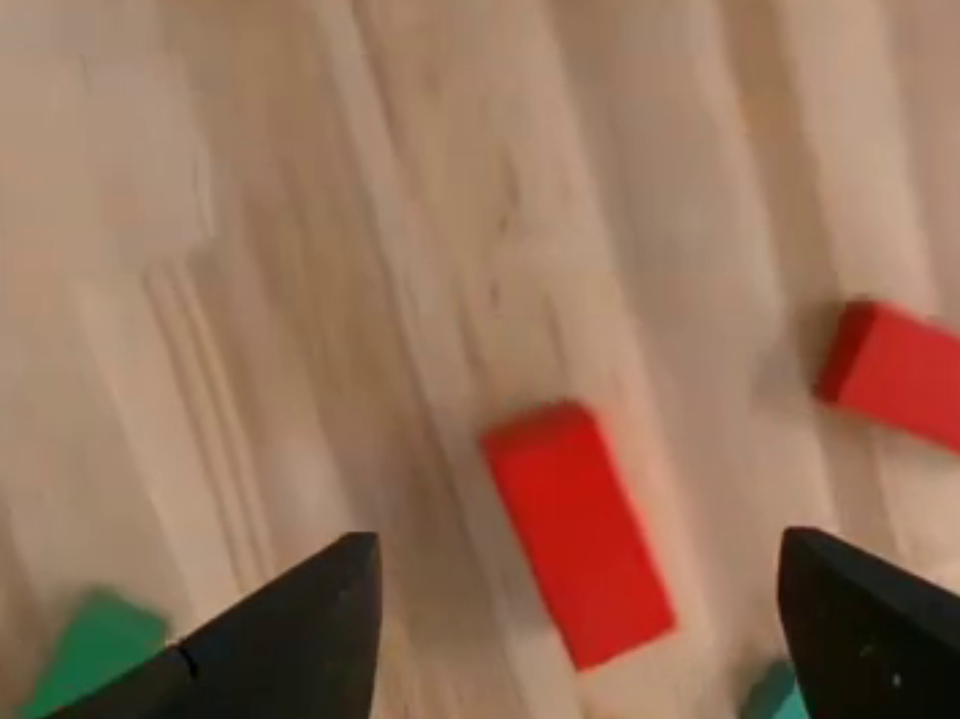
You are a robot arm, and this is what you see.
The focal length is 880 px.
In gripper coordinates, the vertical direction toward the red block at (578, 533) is down.
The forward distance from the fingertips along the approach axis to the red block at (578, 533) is 3.9 inches.
